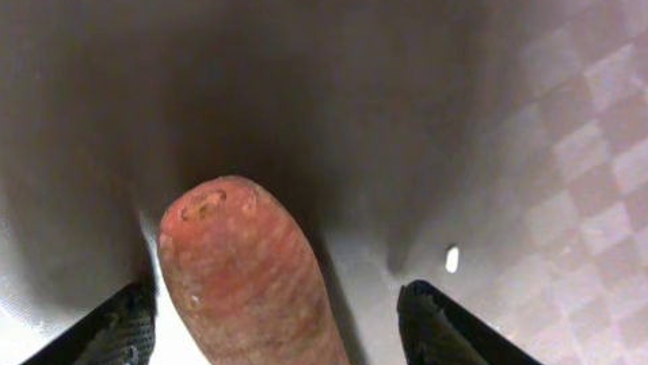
the carrot horizontal offset from tool tip: Left 0.4 cm.
wrist image vertical delta from the tool axis to the carrot: Up 2.4 cm.
